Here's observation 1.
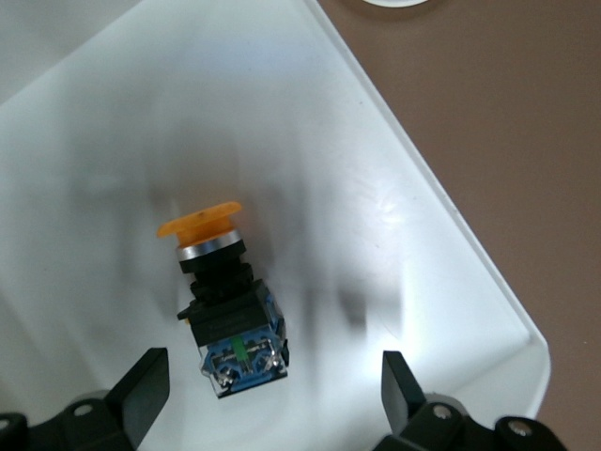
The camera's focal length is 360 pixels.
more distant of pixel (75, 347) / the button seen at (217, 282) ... pixel (75, 347)
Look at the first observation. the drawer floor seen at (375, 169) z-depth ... 182 millimetres
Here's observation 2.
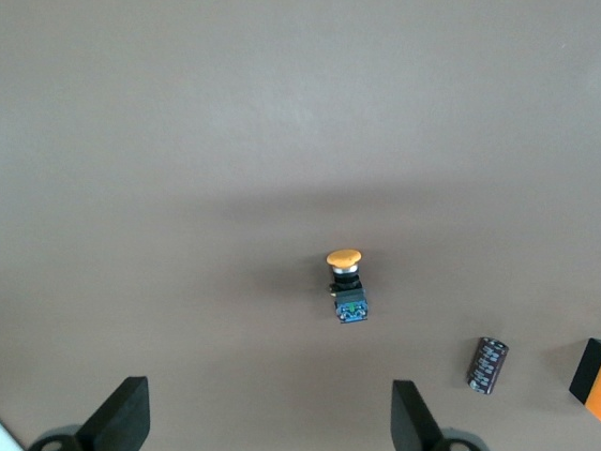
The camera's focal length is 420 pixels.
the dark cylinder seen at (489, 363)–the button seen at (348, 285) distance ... 194 millimetres
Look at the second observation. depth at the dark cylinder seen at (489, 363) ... 481 millimetres
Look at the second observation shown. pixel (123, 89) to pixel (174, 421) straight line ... 415 millimetres
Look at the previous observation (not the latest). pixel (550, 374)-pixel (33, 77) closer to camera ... pixel (33, 77)
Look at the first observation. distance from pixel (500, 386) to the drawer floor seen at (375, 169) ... 121 millimetres
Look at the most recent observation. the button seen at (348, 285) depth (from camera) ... 467 millimetres
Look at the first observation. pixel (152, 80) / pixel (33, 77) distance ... 61 millimetres
